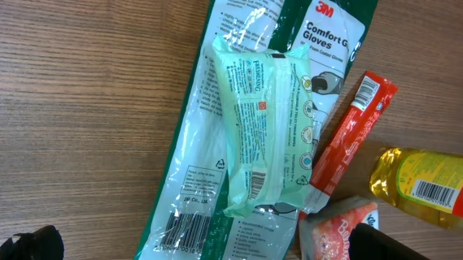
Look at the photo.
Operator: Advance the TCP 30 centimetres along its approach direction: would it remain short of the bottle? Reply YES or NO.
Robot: NO.
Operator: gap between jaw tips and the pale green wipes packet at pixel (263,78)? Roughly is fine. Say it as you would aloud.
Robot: Twelve centimetres.
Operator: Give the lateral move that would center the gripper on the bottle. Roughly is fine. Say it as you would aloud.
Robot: Right by eighteen centimetres.
